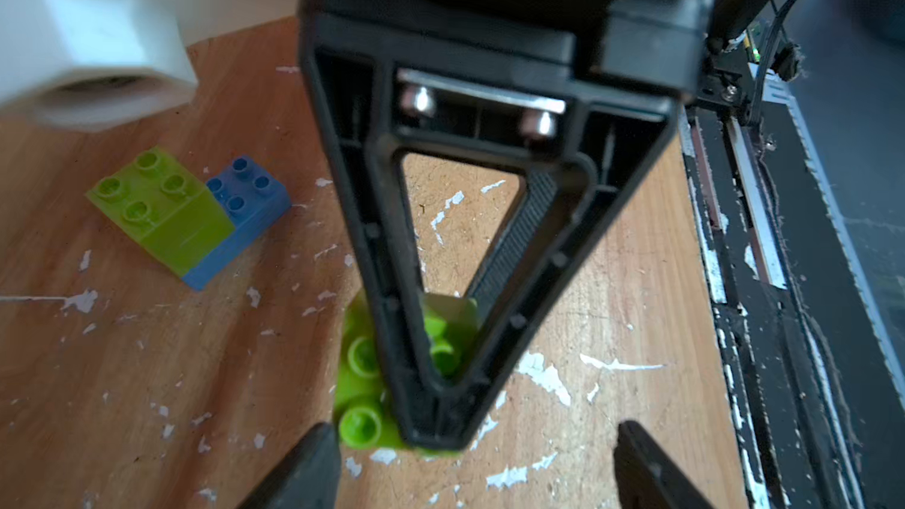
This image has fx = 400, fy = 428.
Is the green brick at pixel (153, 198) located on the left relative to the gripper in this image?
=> Yep
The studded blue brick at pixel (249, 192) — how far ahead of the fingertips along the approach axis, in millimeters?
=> About 135 millimeters along the axis.
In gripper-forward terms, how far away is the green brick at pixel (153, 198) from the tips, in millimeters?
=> About 90 millimeters.
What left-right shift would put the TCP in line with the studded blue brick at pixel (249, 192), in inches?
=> Around 4.7 inches left.
